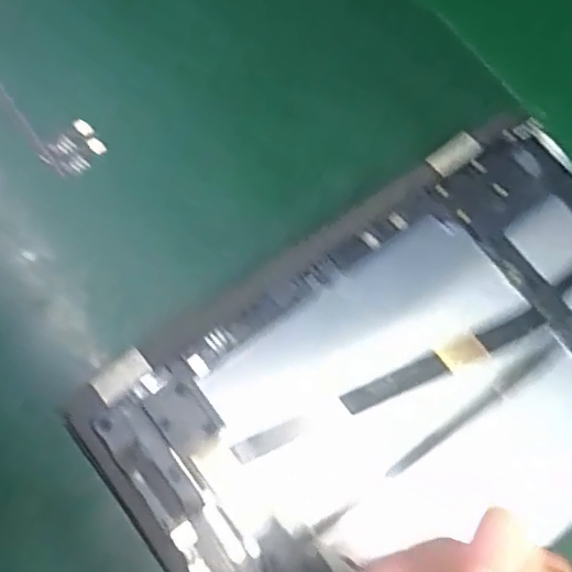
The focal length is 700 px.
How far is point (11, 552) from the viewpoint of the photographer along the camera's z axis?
0.27 m

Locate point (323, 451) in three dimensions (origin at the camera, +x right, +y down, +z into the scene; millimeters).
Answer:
(15, 67, 281)

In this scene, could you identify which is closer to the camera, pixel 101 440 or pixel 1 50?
pixel 101 440

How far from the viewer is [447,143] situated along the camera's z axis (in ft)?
1.11

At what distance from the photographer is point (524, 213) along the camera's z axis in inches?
12.95

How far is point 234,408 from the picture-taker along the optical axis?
281 mm

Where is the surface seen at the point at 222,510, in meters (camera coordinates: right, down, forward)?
(-0.025, 0.088, 0.265)

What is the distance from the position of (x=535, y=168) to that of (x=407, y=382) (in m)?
0.12

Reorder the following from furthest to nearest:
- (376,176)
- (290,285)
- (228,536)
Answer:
1. (376,176)
2. (290,285)
3. (228,536)

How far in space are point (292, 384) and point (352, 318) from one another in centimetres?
3.9

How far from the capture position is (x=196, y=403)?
0.28 metres

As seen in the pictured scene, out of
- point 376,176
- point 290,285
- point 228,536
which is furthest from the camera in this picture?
point 376,176

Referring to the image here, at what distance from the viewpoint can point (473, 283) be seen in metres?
0.32

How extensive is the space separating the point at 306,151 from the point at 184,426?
0.15 m

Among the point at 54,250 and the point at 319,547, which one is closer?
the point at 319,547

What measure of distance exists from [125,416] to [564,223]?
0.21 meters

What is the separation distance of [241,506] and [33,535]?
0.300 ft

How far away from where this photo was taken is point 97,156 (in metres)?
0.34

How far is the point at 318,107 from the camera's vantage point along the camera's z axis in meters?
0.37

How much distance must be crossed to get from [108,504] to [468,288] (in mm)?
180

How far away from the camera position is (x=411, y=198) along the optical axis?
32.9 centimetres

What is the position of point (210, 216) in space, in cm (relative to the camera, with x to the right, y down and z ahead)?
(-3.7, -3.2, 33.6)
